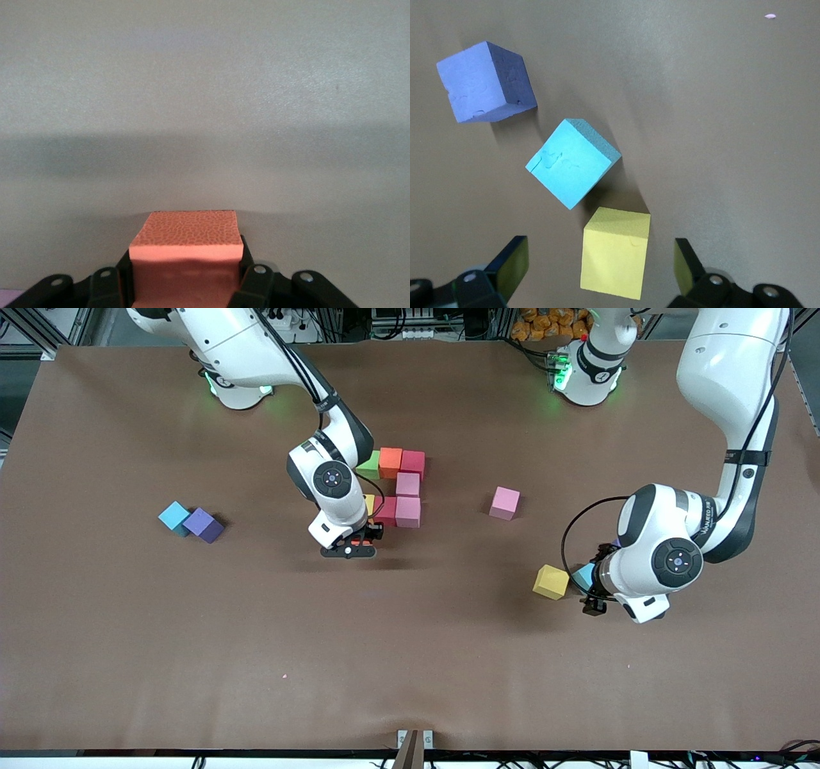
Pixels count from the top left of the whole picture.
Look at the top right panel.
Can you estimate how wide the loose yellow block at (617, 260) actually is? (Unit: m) About 0.059 m across.
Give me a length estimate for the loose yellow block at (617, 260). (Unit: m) It measures roughly 0.083 m.
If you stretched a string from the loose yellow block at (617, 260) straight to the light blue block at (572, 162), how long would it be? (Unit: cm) Looks like 10.0 cm.
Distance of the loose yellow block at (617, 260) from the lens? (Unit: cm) It's 23.0 cm away.
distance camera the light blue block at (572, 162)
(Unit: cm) Close to 22.5 cm.
